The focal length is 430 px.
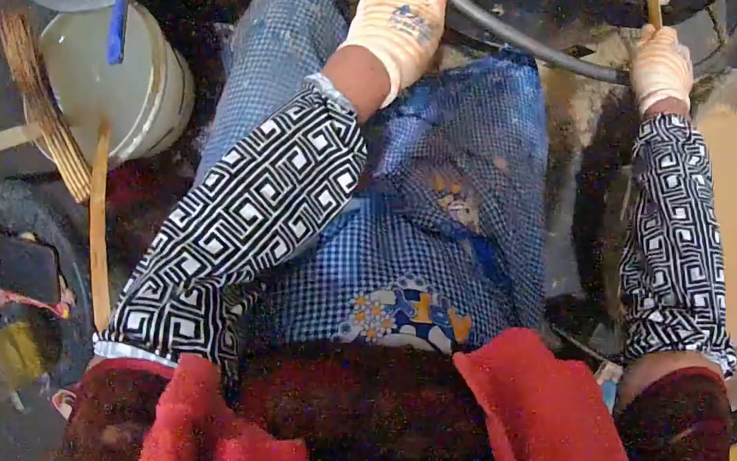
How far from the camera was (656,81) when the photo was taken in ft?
1.129

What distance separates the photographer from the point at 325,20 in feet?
1.403

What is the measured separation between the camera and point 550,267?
98.0 centimetres

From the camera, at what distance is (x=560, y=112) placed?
3.156 ft

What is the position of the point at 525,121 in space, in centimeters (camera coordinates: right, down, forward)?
(19.7, -13.7, 50.1)

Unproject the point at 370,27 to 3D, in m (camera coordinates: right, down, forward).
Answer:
(-0.002, -0.182, 0.356)

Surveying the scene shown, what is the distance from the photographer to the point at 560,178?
0.969m

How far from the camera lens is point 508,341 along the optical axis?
0.255 meters

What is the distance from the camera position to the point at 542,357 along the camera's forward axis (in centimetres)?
24.9

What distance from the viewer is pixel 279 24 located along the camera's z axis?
1.334 ft

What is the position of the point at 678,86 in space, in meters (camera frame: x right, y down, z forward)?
(0.321, -0.145, 0.339)

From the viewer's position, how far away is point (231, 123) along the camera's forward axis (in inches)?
15.77
